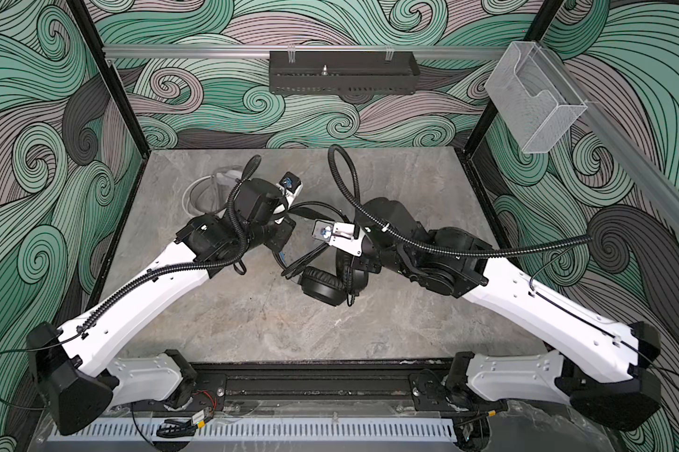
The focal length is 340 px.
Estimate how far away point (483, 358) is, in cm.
63.2
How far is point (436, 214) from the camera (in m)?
1.074
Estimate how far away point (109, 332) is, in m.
0.407
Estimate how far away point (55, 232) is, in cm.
82.3
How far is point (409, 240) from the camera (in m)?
0.471
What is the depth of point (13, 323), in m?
0.690
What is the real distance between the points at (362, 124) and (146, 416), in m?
1.020
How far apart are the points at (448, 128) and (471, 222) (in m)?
0.374
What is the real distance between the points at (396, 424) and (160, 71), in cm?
110.3
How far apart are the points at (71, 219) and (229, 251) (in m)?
0.612
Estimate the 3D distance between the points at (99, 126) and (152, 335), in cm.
61.0
